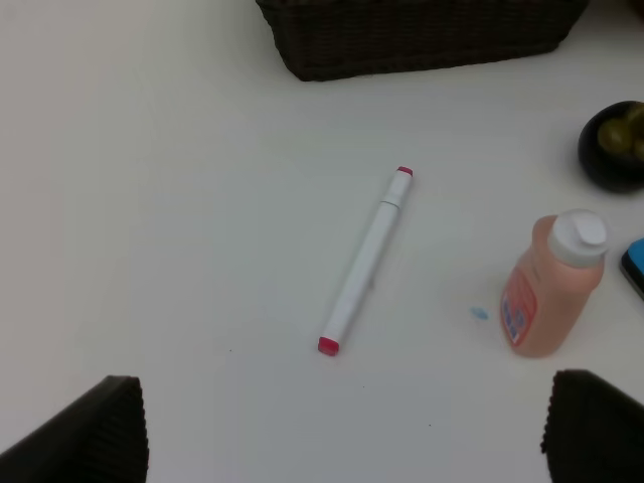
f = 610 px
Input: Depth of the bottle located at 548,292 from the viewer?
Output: around 320mm
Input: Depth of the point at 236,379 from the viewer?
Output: around 358mm
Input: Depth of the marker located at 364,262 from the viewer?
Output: around 394mm
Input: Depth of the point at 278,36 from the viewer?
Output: around 457mm
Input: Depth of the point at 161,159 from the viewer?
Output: around 455mm
